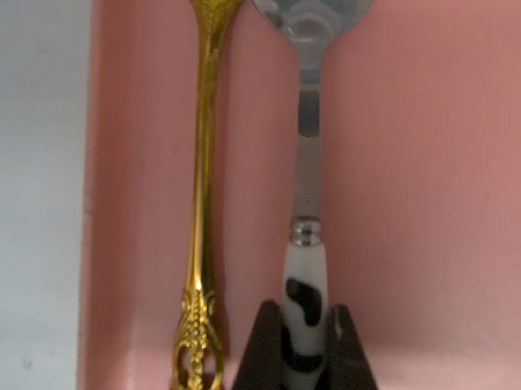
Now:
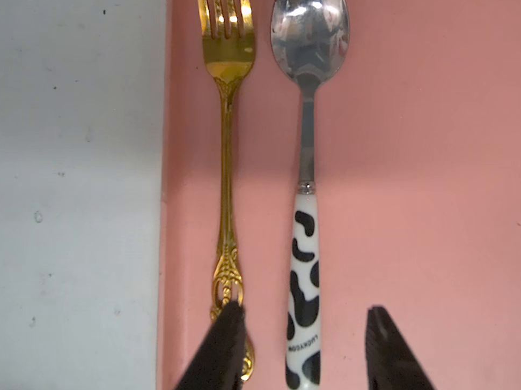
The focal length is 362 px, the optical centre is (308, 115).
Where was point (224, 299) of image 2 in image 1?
[193, 376]
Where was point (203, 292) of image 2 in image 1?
[159, 355]
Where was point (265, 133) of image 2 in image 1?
[274, 102]
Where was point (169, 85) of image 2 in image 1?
[106, 2]
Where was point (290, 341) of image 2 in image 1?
out of view
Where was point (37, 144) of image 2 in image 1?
out of view
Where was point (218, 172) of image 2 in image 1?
[189, 163]
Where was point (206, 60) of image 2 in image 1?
out of view
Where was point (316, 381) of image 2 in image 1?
out of view
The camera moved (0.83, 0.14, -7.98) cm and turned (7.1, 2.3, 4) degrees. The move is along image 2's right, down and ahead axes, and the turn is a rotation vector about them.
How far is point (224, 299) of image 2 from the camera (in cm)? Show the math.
Same point in image 1: (193, 376)
Lens distortion: small, but non-square pixels can throw off triangulation
Estimated depth ≈ 17.2 cm
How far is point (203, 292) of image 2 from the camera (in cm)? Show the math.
Same point in image 1: (159, 355)
Lens distortion: small, but non-square pixels can throw off triangulation
Estimated depth ≈ 17.4 cm
